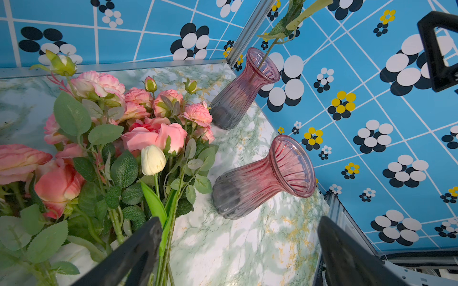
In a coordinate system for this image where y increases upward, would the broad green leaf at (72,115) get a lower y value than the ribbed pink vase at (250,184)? no
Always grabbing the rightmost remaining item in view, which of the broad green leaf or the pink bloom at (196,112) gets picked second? the broad green leaf
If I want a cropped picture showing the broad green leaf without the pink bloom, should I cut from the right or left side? right
